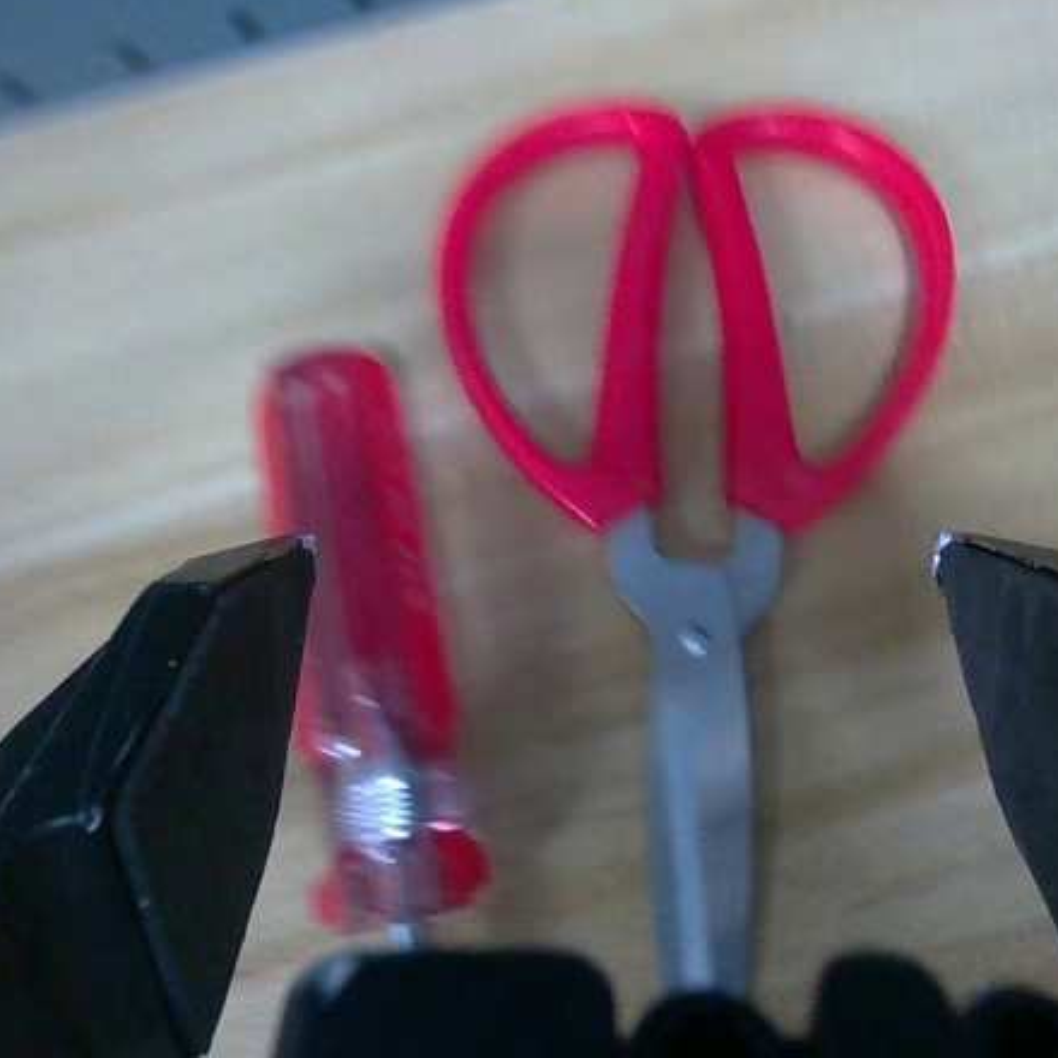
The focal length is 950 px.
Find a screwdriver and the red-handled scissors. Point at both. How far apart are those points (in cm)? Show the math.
Screwdriver: at (357, 602), depth ≈ 13.6 cm
Red-handled scissors: at (753, 361), depth ≈ 15.6 cm
Gap in the image plane ≈ 7.1 cm
Depth gap = 15.6 - 13.6 = 2.0 cm
Distance = √(gap in the image plane² + depth gap²) = √(7.1² + 2.0²) = 7.4 cm
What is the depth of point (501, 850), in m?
0.14
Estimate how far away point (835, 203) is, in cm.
17.4
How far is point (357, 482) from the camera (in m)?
0.14
